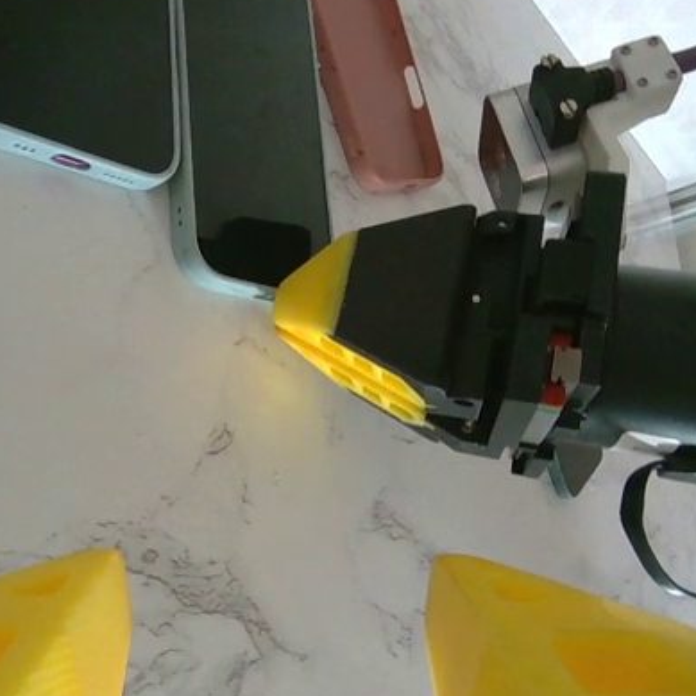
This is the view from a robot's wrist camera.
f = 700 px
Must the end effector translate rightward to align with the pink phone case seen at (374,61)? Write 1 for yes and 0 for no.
1

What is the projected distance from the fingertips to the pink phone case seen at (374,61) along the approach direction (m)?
0.311 meters

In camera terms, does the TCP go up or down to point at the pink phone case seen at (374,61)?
up

